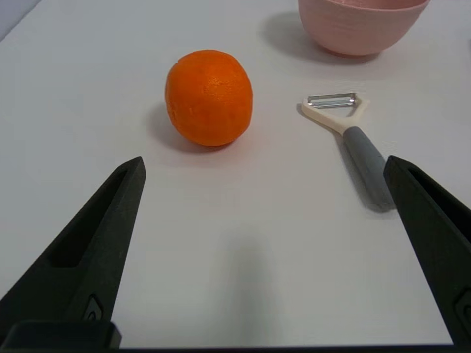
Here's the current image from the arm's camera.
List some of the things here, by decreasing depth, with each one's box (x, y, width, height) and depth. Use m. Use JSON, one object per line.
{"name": "pink bowl", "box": [298, 0, 131, 56], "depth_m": 0.334}
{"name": "orange fruit", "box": [165, 50, 88, 97], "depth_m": 0.236}

